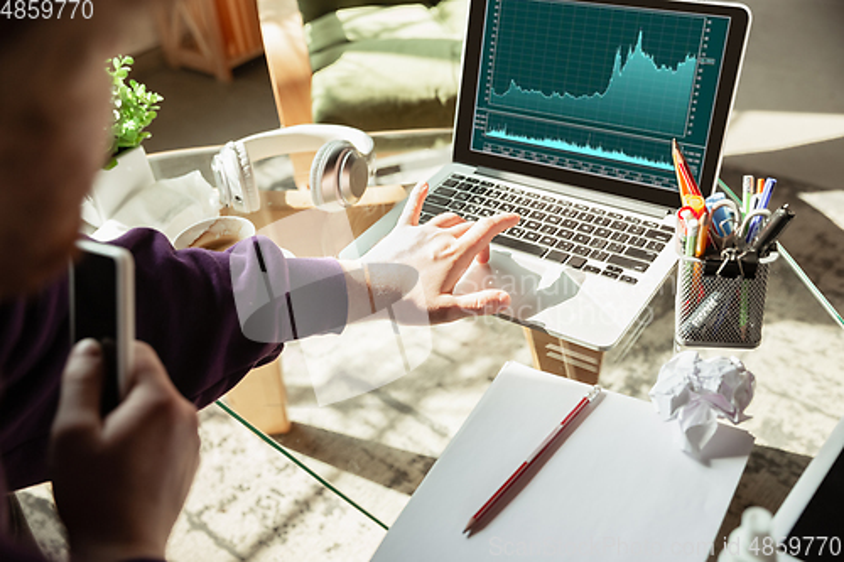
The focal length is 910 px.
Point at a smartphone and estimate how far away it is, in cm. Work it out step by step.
Location: (105, 311)
Edges: (95, 242), (115, 405)
Size in the image = sqrt((115 - 95)^2 + (405 - 242)^2) = 164 px
Actual size ≈ 9.3 cm
Depth = focal length * actual size / size in the image = 910 * 9.3 / 164 = 51.6 cm
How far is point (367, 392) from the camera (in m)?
0.775
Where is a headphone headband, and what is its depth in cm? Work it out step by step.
Location: (304, 140)
Edges: (240, 142), (370, 137)
Size in the image = sqrt((370 - 240)^2 + (142 - 137)^2) = 130 px
Actual size ≈ 13.5 cm
Depth = focal length * actual size / size in the image = 910 * 13.5 / 130 = 94.5 cm
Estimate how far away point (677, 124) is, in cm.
85.2
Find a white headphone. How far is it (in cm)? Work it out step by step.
Location: (326, 167)
Edges: (213, 169), (373, 157)
Size in the image = sqrt((373 - 213)^2 + (169 - 157)^2) = 160 px
Actual size ≈ 15.5 cm
Depth = focal length * actual size / size in the image = 910 * 15.5 / 160 = 88.2 cm
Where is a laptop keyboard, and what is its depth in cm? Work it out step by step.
Location: (557, 228)
Edges: (429, 194), (655, 255)
Size in the image = sqrt((655 - 429)^2 + (255 - 194)^2) = 234 px
Actual size ≈ 22.1 cm
Depth = focal length * actual size / size in the image = 910 * 22.1 / 234 = 85.9 cm
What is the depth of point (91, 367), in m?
0.501
